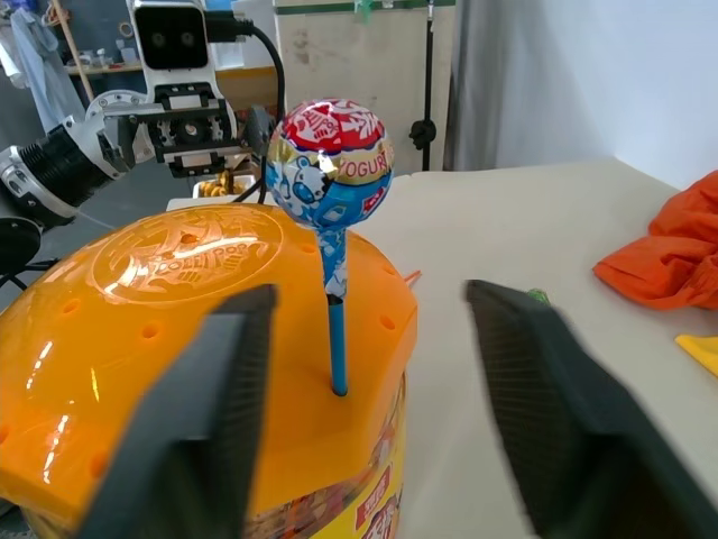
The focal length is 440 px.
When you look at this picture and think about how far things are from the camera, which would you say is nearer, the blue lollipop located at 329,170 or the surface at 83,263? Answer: the blue lollipop located at 329,170
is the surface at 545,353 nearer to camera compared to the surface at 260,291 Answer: yes
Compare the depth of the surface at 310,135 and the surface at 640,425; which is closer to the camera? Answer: the surface at 640,425
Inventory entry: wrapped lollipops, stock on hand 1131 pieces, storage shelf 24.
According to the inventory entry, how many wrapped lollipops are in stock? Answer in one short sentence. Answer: There are 1131 pieces in stock.
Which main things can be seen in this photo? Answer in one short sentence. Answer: There is a wrapped lollipop, a container with a shiny orange top, a robot arm, a pale tabletop, and some orange and yellow cloth-like items.
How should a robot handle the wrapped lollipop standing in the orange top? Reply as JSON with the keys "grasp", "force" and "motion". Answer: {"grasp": "close the jaws evenly on either side of the candy or its stick", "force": "gentle, to avoid cracking the candy or tearing the wrapper", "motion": "pull straight up until the stick clears the hole"}
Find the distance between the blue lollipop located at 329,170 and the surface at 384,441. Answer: 3.6 in
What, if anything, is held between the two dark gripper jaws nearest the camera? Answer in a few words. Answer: Nothing; the jaws are open.
